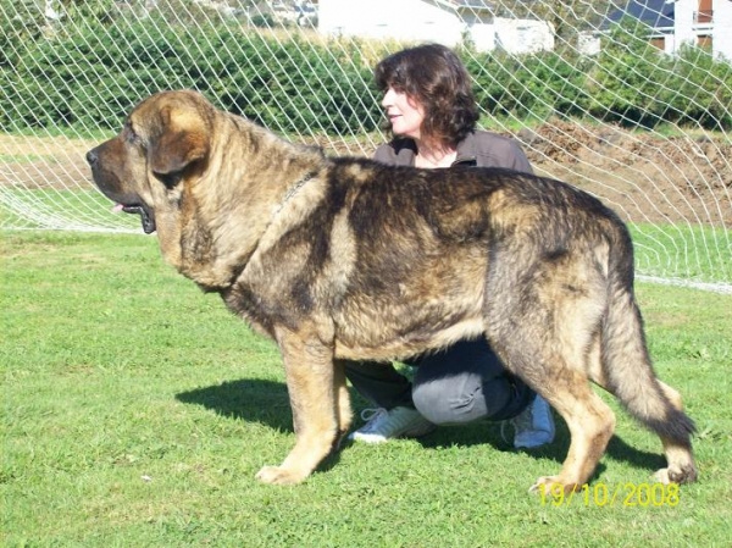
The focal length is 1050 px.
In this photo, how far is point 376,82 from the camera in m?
5.76

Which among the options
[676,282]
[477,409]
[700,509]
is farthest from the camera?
[676,282]

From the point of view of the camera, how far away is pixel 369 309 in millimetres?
4812

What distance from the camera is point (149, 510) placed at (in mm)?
4527

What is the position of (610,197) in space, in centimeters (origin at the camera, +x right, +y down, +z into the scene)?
(330, -104, 1423)

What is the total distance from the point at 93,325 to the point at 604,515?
4.84 m

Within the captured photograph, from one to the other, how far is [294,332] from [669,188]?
11.2 m

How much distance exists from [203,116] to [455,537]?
2.21 meters

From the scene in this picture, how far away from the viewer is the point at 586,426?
461cm

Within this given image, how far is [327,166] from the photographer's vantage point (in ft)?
16.4

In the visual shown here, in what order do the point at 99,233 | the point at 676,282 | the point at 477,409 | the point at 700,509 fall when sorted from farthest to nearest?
the point at 99,233
the point at 676,282
the point at 477,409
the point at 700,509

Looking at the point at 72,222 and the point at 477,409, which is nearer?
the point at 477,409

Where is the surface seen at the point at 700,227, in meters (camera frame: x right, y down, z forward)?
(3.99, -0.55, 12.55)

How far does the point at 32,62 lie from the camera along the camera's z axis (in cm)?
1326

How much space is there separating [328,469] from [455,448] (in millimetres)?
726

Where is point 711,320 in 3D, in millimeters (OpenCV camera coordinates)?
(2777, 372, 8461)

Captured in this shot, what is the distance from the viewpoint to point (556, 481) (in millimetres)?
4672

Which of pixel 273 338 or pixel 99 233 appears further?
pixel 99 233

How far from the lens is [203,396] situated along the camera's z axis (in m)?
6.38

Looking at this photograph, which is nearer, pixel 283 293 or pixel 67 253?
pixel 283 293

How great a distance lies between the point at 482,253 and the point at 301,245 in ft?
2.69

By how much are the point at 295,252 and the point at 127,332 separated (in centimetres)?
347

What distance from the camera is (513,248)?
4566 millimetres
